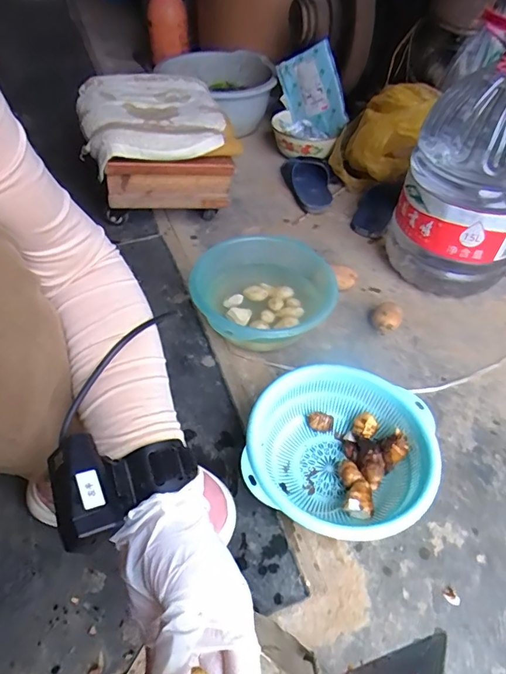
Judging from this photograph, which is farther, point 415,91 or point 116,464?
point 415,91

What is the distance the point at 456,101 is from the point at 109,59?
130.3 centimetres

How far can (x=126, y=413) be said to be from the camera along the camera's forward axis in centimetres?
31.8

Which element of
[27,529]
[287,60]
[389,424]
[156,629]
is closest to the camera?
[156,629]

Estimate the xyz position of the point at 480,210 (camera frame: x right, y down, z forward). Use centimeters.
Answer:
(36.3, -20.1, 72.8)

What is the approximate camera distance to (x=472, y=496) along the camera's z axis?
616 mm

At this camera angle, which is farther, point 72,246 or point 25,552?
point 25,552

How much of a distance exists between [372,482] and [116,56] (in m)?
1.697

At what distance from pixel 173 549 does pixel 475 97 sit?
822 mm

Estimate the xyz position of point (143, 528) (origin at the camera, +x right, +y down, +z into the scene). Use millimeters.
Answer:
(-67, 118, 281)

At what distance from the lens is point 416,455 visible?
1.950 ft

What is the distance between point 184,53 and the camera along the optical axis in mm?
1426

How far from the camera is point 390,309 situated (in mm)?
786

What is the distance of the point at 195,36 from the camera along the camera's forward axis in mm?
1431

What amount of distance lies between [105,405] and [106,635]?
315mm

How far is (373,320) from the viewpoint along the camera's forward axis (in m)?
0.801

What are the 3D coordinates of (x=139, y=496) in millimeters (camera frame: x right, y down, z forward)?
(-74, 104, 297)

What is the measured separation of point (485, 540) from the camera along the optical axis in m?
0.573

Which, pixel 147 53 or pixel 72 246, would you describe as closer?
pixel 72 246

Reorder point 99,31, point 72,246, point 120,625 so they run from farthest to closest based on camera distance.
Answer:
1. point 99,31
2. point 120,625
3. point 72,246

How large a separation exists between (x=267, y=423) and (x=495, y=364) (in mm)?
413

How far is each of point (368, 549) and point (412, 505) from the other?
3.79 inches

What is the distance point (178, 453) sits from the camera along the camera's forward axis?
313 mm
